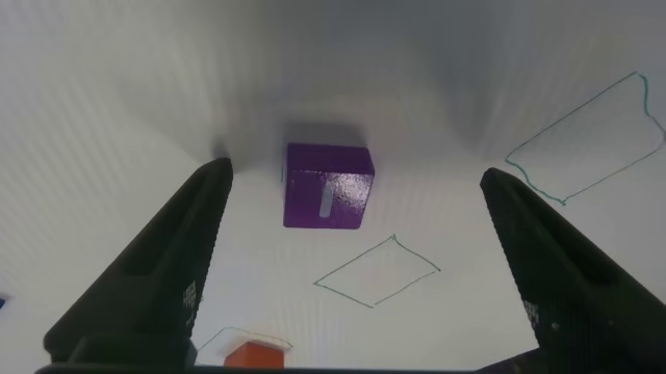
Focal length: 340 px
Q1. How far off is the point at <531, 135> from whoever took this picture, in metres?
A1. 0.129 metres

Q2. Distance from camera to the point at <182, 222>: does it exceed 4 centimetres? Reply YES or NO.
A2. YES

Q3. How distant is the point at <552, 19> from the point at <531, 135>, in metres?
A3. 0.043 metres

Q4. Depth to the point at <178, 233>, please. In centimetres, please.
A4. 8.8 centimetres

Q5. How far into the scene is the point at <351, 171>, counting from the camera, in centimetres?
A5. 11.4 centimetres

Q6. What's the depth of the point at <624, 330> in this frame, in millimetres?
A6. 66 millimetres

